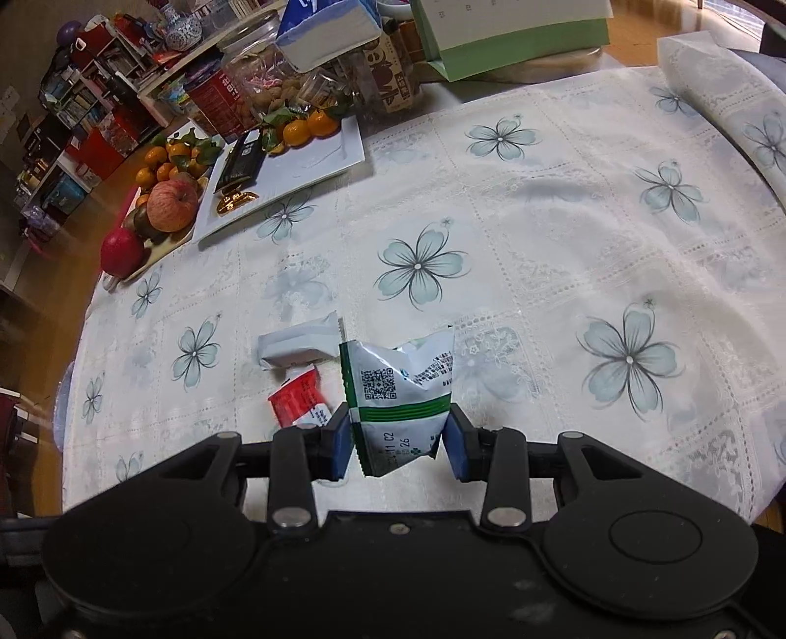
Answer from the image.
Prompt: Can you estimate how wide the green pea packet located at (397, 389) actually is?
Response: about 1.4 in

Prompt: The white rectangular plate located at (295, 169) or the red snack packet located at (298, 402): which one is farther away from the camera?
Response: the white rectangular plate

